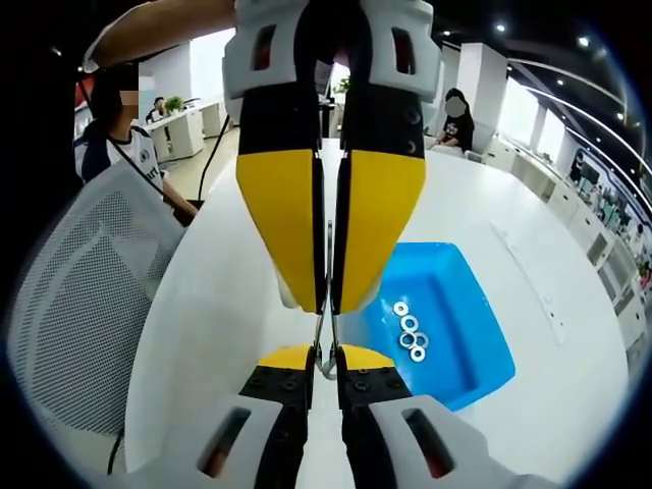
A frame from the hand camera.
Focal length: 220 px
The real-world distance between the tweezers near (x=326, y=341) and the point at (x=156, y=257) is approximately 0.26m.
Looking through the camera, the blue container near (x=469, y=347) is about 0.17m away.
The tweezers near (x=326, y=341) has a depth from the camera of 0.19m.
